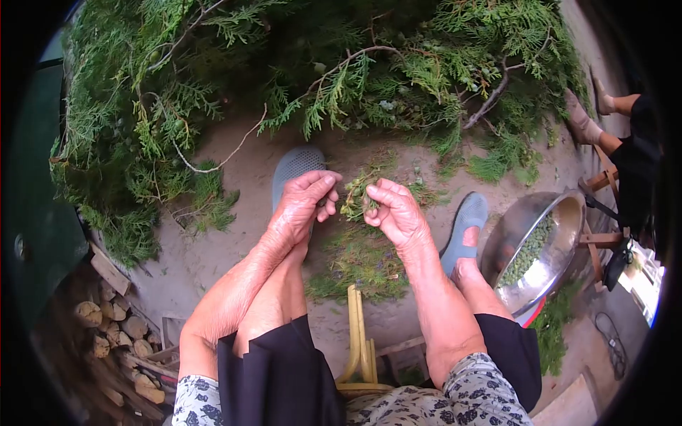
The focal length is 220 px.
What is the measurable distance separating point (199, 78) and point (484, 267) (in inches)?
28.12

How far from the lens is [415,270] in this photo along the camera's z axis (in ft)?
0.993

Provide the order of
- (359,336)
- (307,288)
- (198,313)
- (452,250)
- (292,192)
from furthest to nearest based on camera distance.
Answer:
1. (307,288)
2. (452,250)
3. (359,336)
4. (292,192)
5. (198,313)

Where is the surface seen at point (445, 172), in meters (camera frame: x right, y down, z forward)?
(0.228, -0.084, 0.413)

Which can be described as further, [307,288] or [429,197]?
[307,288]

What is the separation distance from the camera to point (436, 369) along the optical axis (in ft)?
0.769

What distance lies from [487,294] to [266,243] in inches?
16.78

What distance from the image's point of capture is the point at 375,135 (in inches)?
14.80

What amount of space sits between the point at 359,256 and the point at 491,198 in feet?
1.192

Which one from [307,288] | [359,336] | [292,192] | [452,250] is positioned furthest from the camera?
[307,288]

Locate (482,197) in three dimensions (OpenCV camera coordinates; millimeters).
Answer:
(328, -32, 412)

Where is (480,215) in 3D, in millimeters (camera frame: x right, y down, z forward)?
(334, 9, 427)

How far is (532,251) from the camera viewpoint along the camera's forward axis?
50.2 cm

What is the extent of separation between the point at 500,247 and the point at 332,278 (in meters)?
0.438

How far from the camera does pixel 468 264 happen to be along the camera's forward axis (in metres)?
0.416

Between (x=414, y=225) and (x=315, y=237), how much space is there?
236 millimetres

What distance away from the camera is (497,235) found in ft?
1.513

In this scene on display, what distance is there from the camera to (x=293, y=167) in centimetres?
37.1

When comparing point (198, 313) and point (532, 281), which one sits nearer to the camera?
point (198, 313)

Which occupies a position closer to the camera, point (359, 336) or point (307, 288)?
point (359, 336)

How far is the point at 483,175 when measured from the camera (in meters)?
0.415

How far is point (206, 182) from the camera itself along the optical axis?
0.389 m

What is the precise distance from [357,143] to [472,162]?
0.262 meters
